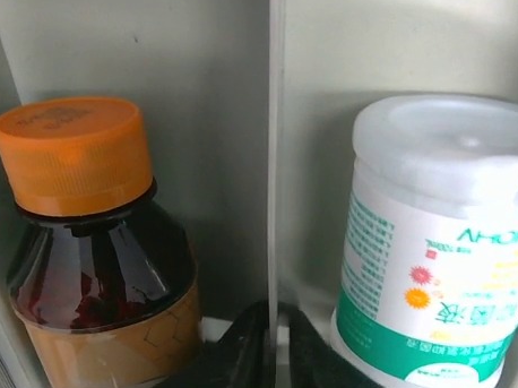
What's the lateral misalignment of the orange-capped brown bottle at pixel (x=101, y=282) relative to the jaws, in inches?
left: 1.9
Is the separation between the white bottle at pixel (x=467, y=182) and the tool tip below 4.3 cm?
No
